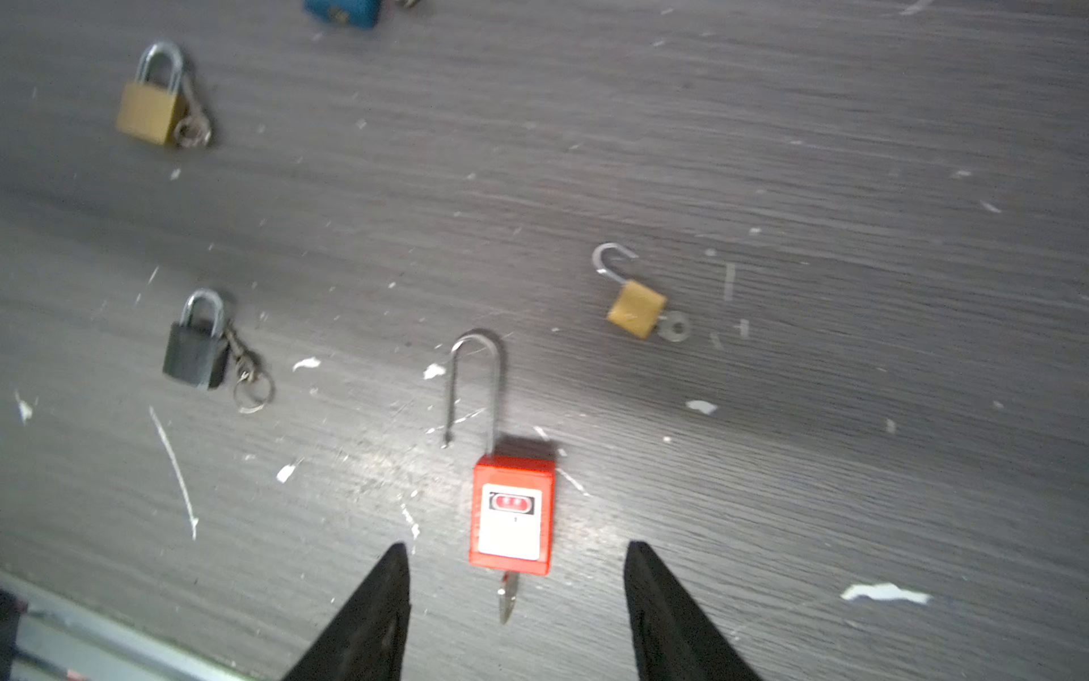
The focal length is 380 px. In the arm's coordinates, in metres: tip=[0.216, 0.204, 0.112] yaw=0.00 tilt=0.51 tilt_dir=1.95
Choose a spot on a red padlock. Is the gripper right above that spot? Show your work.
Red padlock: at (512, 480)
Where the gripper would land: (557, 448)
Offset right in the picture: about -0.019 m
Offset up in the picture: about -0.010 m
Picture right, in the arm's axes = (cos(yaw), sin(yaw)) = (cos(0.00), sin(0.00)) = (1.000, 0.000)
Picture up, in the arm's axes = (-sin(yaw), cos(yaw)) = (0.000, 1.000)
Move = offset right * picture right + offset up * picture up = -0.019 * (1.000, 0.000) + (-0.010) * (0.000, 1.000) = (-0.019, -0.010) m
New position = tip + move = (0.216, 0.204) + (-0.019, -0.010) = (0.197, 0.194) m
Distance to move = sqrt((-0.019)^2 + (-0.010)^2) = 0.021 m
Lined up (within 0.02 m)? 0.021 >= 0.02, so no
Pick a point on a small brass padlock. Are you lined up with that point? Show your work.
Small brass padlock: at (637, 313)
Where the gripper would land: (557, 448)
Offset right in the picture: about 0.039 m
Offset up in the picture: about 0.064 m
Picture right, in the arm's axes = (cos(yaw), sin(yaw)) = (cos(0.00), sin(0.00)) = (1.000, 0.000)
Picture up, in the arm's axes = (-sin(yaw), cos(yaw)) = (0.000, 1.000)
Move = offset right * picture right + offset up * picture up = 0.039 * (1.000, 0.000) + 0.064 * (0.000, 1.000) = (0.039, 0.064) m
New position = tip + move = (0.216, 0.204) + (0.039, 0.064) = (0.255, 0.268) m
Distance to move = sqrt(0.039^2 + 0.064^2) = 0.075 m
Lined up (within 0.02 m)? 0.075 >= 0.02, so no
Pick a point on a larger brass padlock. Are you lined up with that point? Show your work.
Larger brass padlock: at (153, 105)
Where the gripper would land: (557, 448)
Offset right in the picture: about -0.228 m
Offset up in the picture: about 0.179 m
Picture right, in the arm's axes = (cos(yaw), sin(yaw)) = (cos(0.00), sin(0.00)) = (1.000, 0.000)
Picture up, in the arm's axes = (-sin(yaw), cos(yaw)) = (0.000, 1.000)
Move = offset right * picture right + offset up * picture up = -0.228 * (1.000, 0.000) + 0.179 * (0.000, 1.000) = (-0.228, 0.179) m
New position = tip + move = (0.216, 0.204) + (-0.228, 0.179) = (-0.012, 0.383) m
Distance to move = sqrt((-0.228)^2 + 0.179^2) = 0.290 m
Lined up (within 0.02 m)? 0.290 >= 0.02, so no
